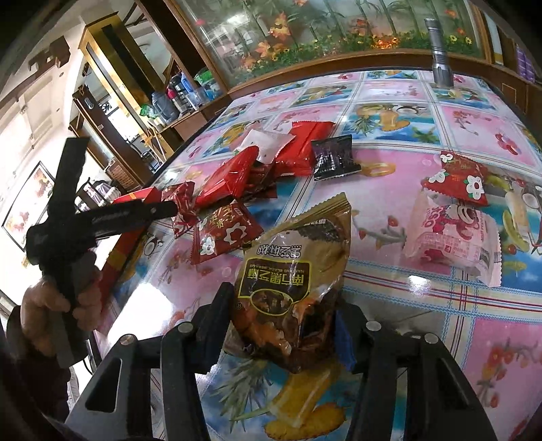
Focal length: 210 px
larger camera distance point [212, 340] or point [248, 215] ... point [248, 215]
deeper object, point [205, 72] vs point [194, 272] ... point [205, 72]
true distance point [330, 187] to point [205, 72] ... 156.2 cm
